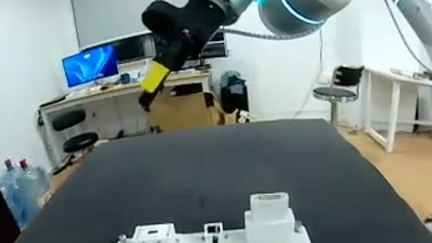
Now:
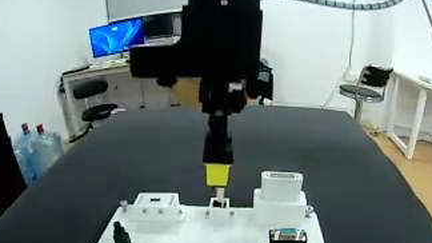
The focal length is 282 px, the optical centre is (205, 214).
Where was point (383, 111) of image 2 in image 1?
[359, 109]
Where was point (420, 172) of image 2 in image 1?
[402, 164]
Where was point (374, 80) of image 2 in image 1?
[346, 80]
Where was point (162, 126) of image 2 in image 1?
[146, 154]
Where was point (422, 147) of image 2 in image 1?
[401, 138]
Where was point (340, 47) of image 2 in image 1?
[310, 50]
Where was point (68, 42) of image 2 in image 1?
[42, 73]
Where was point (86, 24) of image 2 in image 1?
[58, 54]
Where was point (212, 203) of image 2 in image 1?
[207, 229]
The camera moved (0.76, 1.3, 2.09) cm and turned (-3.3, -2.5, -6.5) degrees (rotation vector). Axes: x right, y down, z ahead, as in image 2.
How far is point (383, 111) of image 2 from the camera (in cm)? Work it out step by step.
Same point in image 1: (359, 109)
Lens distortion: too large to triangulate
Depth by eye ≈ 245.6 cm
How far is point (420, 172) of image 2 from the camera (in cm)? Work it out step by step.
Same point in image 1: (402, 164)
Lens distortion: too large to triangulate
Depth by eye ≈ 194.2 cm
